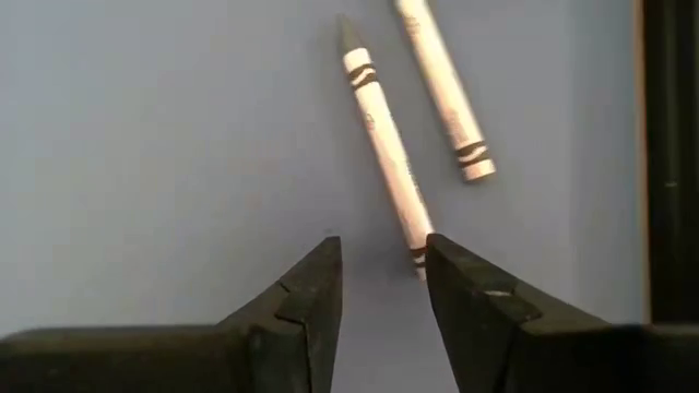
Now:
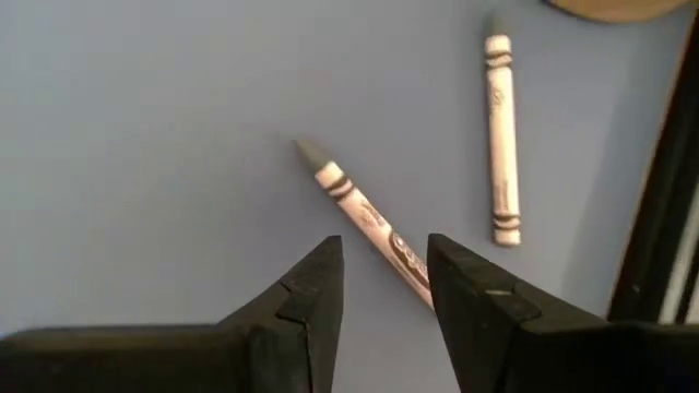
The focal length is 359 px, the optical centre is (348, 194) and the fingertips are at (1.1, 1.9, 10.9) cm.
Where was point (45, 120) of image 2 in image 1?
out of view
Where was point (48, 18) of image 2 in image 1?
out of view
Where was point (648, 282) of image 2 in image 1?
[680, 172]
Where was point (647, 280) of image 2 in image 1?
[681, 171]
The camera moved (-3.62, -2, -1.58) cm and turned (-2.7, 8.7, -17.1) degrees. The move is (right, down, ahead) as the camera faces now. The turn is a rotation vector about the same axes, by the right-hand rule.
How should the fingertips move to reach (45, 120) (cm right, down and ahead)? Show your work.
Same point in image 1: out of view, so can't triangulate
Estimated depth ≈ 10.7 cm
Right of the camera ≈ -9.2 cm
Down from the camera ≈ -2.2 cm
From the fingertips = (right, down, depth) - fingertips = (-9.2, -2.2, 10.7) - (1.1, 1.9, 10.9) = (-10.3, -4.1, -0.2) cm
Would the fingertips close on that exact spot? no
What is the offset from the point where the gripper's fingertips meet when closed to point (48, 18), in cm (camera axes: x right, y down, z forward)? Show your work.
Same point in image 1: out of view, so can't triangulate
Estimated depth ≈ 10.6 cm
Right of the camera ≈ -9.0 cm
Down from the camera ≈ -5.3 cm
From the fingertips = (right, down, depth) - fingertips = (-9.0, -5.3, 10.6) - (1.1, 1.9, 10.9) = (-10.1, -7.2, -0.3) cm
Would the fingertips close on that exact spot? no
